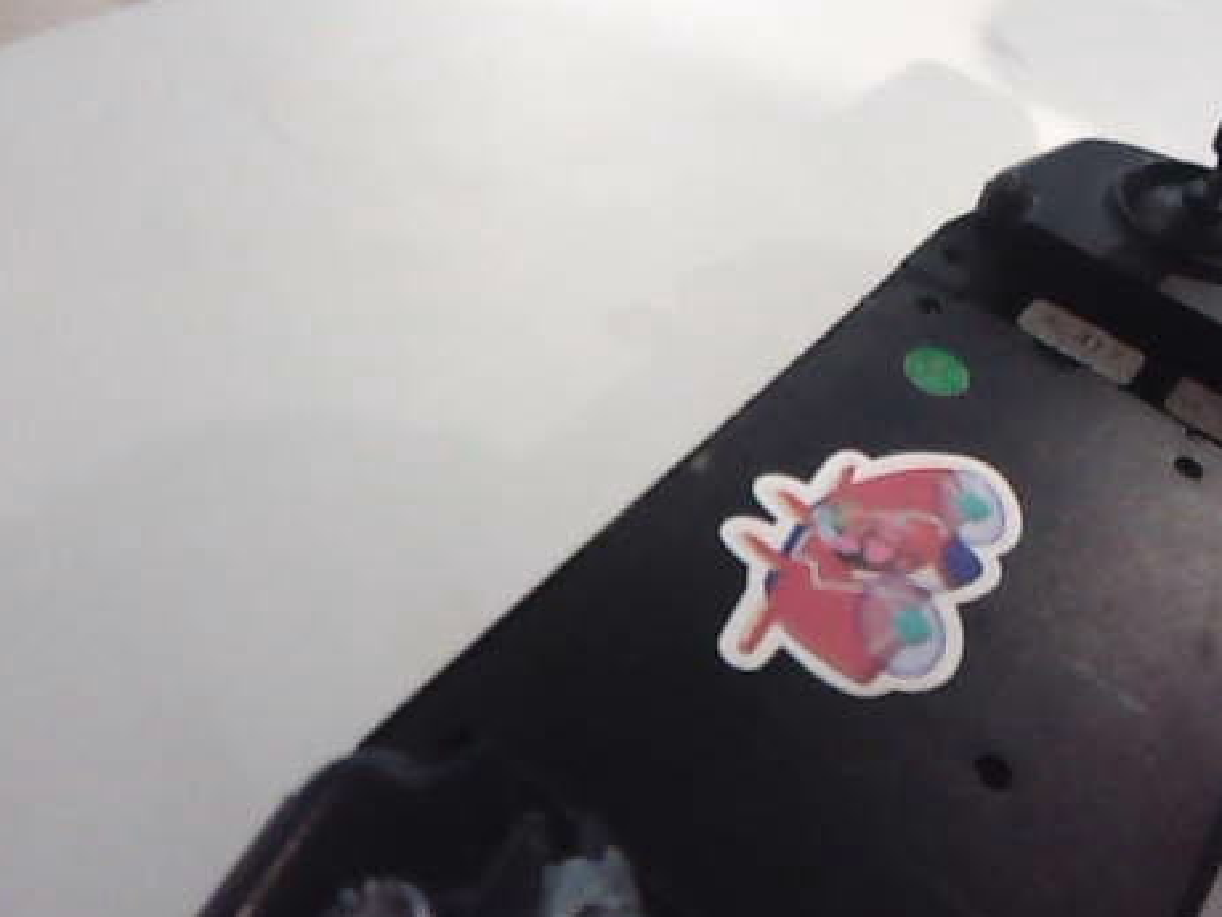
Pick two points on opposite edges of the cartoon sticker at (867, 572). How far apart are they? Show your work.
Physical size ~ 3.5 cm
Edge pixels: (746, 569), (1001, 577)
Size in the image = sqrt((1001 - 746)**2 + (577 - 569)**2) = 255 px
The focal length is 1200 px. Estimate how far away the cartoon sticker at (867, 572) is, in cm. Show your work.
Depth = focal length * physical size / size in the image = 1200 * 3.5 / 255 = 16.5 cm
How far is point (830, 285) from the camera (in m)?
0.231
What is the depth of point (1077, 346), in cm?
19.4
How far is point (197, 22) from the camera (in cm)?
23.0
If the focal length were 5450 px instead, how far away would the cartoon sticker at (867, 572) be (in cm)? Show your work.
Depth = focal length * physical size / size in the image = 5450 * 3.5 / 255 = 74.8 cm
